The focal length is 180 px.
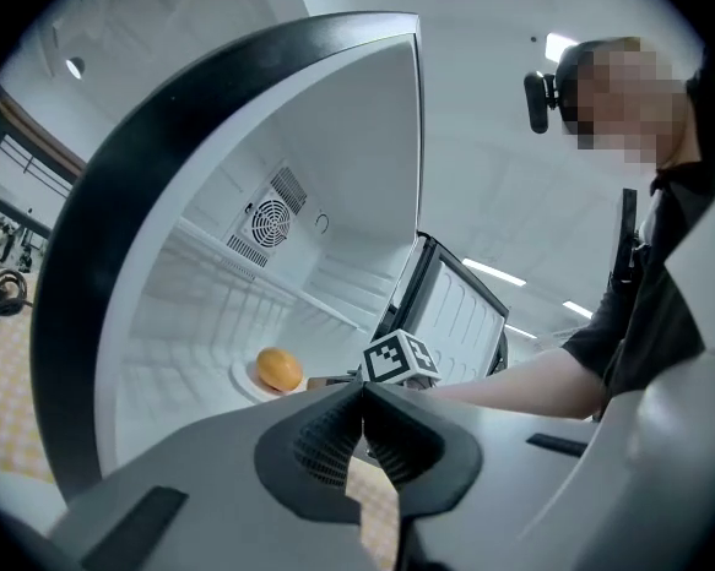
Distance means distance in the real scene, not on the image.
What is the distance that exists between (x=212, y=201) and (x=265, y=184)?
0.301 feet

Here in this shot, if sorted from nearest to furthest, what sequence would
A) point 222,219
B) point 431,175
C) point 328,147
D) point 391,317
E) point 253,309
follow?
point 222,219 → point 328,147 → point 253,309 → point 391,317 → point 431,175

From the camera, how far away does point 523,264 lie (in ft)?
10.05

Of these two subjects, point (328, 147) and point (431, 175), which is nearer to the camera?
point (328, 147)

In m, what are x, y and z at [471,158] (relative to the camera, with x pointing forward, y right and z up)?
(2.100, 1.623, 1.830)

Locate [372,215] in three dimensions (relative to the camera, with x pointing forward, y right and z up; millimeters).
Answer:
(384, 31, 152)

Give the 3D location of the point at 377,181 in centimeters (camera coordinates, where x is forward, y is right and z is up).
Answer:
(29.5, 3.3, 17.9)

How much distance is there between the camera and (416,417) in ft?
0.21

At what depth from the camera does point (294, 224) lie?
1.161ft

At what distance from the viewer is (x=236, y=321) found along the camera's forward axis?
30.2cm

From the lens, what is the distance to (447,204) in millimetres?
2984

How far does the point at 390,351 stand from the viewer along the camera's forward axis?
8.48 inches

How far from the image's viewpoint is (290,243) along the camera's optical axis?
360 mm

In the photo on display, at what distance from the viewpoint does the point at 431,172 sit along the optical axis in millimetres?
2597

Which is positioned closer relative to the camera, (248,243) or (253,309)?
(248,243)

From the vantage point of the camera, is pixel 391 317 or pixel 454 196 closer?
pixel 391 317

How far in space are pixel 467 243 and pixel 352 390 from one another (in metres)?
4.21

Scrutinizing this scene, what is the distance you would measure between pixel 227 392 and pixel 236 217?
0.831 feet

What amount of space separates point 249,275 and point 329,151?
0.25 metres

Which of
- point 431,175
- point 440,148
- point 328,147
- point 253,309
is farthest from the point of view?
point 431,175

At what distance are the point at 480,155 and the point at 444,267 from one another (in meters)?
2.81

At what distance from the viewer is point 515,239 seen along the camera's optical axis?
2735 millimetres

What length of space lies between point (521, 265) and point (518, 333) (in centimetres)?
223.7
